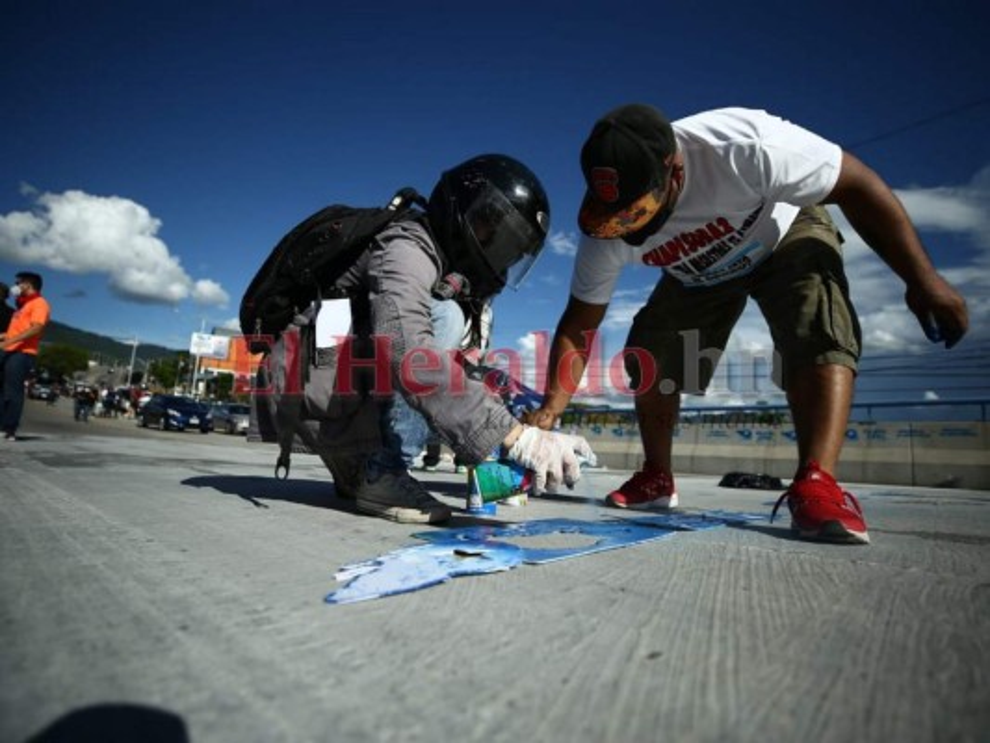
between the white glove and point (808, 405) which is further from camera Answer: Point (808, 405).
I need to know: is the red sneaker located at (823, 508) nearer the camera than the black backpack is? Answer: Yes.
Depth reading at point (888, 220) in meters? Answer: 1.29 m.
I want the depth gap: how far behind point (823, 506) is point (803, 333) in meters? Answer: 0.20 m.
